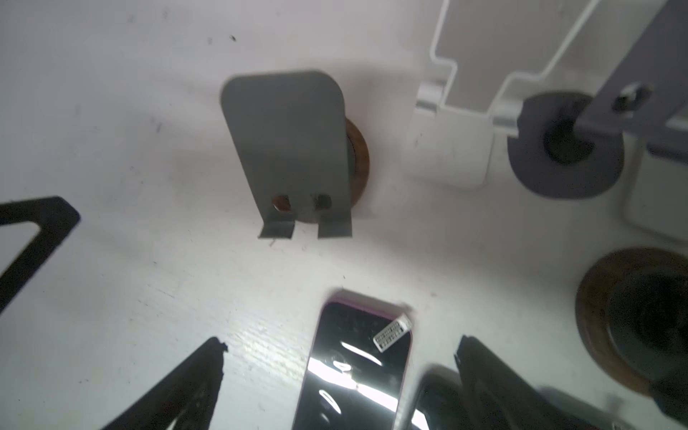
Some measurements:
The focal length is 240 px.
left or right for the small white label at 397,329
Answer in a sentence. From the hand's current position, the small white label at 397,329 is to the right.
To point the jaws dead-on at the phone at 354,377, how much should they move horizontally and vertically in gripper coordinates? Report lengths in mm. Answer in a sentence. To center the phone at 354,377 on the tool axis, the gripper moves 9 millimeters to the right and 103 millimeters down.
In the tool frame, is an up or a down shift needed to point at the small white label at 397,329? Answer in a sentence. In the gripper's frame, pointing straight at the small white label at 397,329 requires the gripper to move down.
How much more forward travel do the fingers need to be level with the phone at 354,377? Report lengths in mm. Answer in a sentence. Along the gripper's pointing direction, the phone at 354,377 lies ahead of the fingertips by 52 millimeters.
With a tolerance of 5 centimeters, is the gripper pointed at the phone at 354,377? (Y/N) N
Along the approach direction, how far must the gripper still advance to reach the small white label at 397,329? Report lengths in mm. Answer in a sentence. Ignoring sideways offset, the small white label at 397,329 is ahead of the fingertips along the gripper's pointing direction by 64 millimeters.
